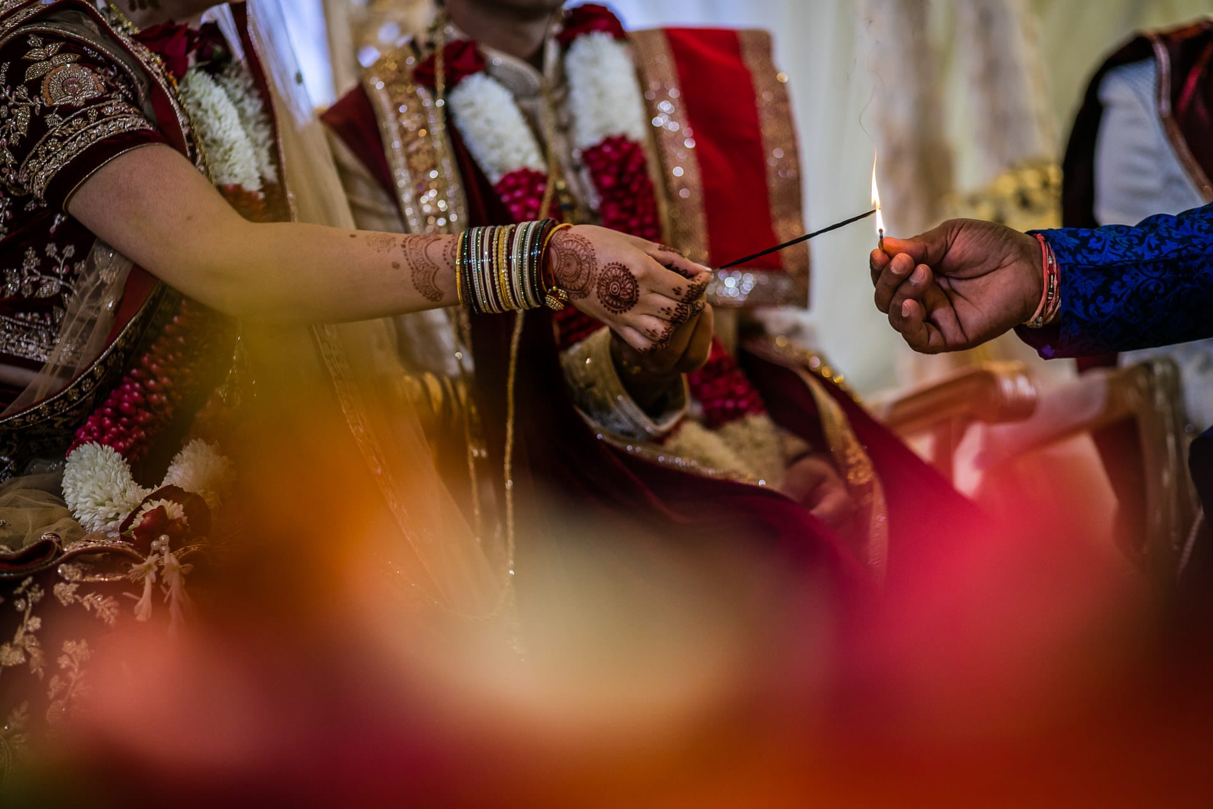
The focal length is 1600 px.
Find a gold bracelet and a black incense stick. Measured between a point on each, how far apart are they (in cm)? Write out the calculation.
Gold bracelet: at (553, 287), depth ~ 123.8 cm
Black incense stick: at (798, 240), depth ~ 111.4 cm
Difference in the image plane ~ 17.6 cm
Depth difference = 123.8 - 111.4 = 12.4 cm
Distance = sqrt(difference in the image plane**2 + depth difference**2) = sqrt(17.6**2 + 12.4**2) = 21.5 cm
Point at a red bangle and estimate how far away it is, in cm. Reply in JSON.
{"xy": [1047, 287], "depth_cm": 125.6}
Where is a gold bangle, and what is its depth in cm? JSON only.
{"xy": [502, 267], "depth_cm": 122.4}
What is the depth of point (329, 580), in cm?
128.6
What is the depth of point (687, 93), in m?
1.67
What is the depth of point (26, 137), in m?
1.21
